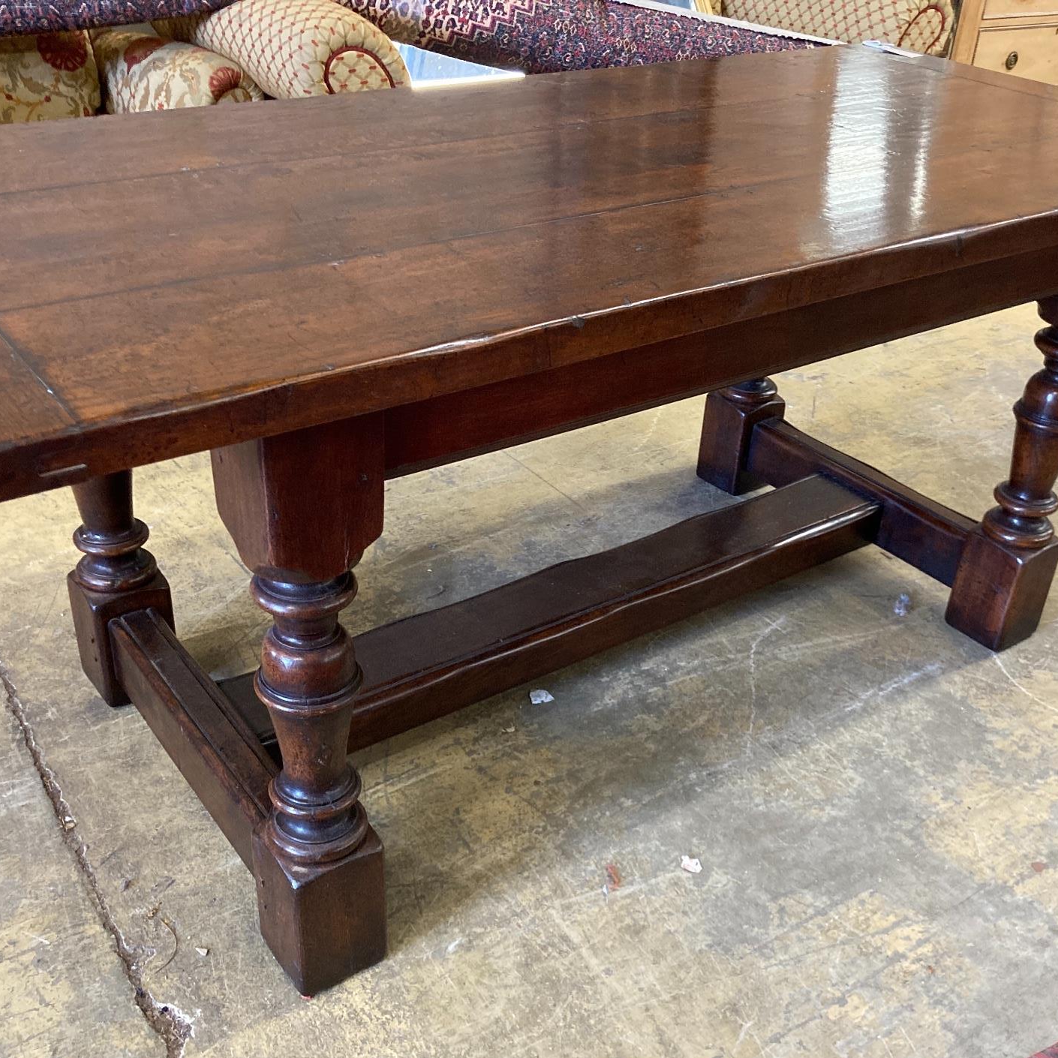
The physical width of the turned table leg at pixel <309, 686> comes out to thirteen centimetres.
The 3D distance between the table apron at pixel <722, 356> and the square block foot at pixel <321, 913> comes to ninety centimetres.
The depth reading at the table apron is two hundred thirty-one centimetres.
